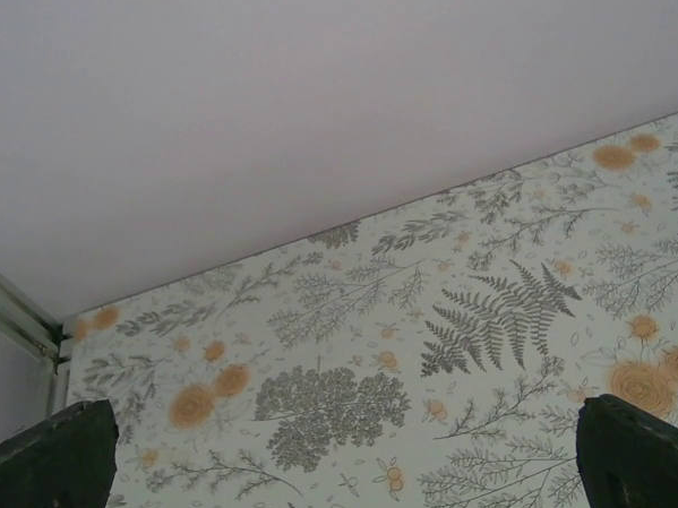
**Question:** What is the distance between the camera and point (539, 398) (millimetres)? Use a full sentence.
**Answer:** Point (539, 398) appears at a camera distance of 380 mm.

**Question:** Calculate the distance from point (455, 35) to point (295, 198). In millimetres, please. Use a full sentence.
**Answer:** Point (295, 198) lies at a distance from point (455, 35) of about 215 mm.

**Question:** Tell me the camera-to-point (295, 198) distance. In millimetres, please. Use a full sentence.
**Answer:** The depth of point (295, 198) is 509 mm.

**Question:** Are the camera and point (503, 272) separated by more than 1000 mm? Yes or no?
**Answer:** no

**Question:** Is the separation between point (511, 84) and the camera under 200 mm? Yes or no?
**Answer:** no

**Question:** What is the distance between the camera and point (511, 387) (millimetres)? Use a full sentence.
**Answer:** Point (511, 387) appears at a camera distance of 390 mm.

